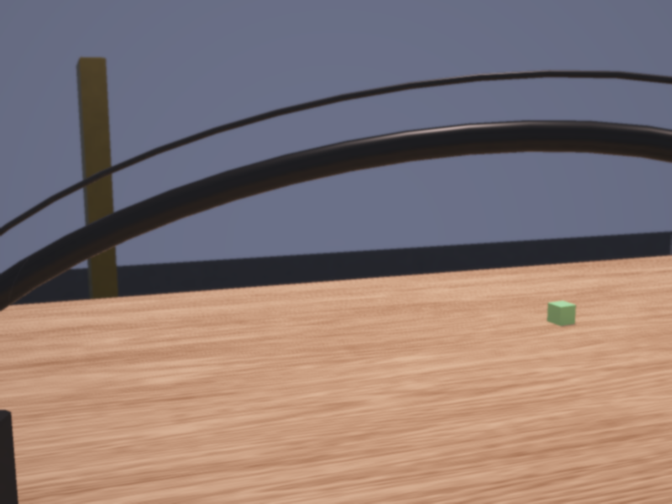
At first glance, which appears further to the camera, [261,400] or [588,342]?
[588,342]

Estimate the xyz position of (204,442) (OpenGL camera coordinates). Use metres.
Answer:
(-0.076, -0.110, -0.453)

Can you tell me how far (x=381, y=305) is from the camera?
775mm

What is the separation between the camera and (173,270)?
14.846 ft

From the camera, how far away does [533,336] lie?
2.187 feet

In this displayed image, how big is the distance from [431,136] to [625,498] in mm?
214

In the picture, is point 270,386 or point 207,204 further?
point 270,386

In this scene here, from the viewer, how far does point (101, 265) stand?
2.215 m

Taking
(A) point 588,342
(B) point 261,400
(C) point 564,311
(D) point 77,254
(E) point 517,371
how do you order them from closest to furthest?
1. (D) point 77,254
2. (B) point 261,400
3. (E) point 517,371
4. (A) point 588,342
5. (C) point 564,311

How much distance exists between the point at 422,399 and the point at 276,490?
154 mm

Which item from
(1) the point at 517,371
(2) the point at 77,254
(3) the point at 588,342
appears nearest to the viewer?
(2) the point at 77,254

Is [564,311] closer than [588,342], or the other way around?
[588,342]

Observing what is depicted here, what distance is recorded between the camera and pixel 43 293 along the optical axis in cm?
394.0

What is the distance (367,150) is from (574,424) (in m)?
0.261

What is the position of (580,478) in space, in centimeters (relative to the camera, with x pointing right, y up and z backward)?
(12.8, -11.8, -40.8)

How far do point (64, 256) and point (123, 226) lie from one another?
0.087ft

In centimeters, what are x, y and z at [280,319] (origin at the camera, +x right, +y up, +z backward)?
(-5.1, -6.2, -72.1)

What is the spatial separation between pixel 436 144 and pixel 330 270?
4.218 meters

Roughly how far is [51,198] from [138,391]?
0.699ft

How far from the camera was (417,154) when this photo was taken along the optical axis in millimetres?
309

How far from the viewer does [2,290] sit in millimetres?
310

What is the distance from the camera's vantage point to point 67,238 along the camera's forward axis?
0.312 meters

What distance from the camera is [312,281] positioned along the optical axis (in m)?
4.208
